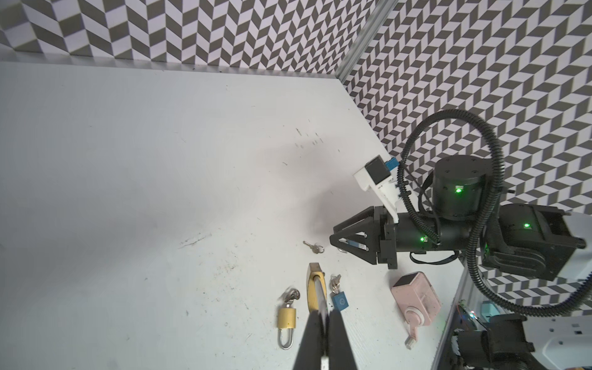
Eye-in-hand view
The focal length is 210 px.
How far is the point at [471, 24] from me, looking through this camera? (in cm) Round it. 49 centimetres
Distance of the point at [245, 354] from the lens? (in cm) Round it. 25 centimetres
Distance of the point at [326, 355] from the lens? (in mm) 73 millimetres
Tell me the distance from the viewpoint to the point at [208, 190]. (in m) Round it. 0.33 metres
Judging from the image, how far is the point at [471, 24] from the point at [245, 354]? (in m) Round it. 0.77 metres
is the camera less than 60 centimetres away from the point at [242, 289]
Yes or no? yes
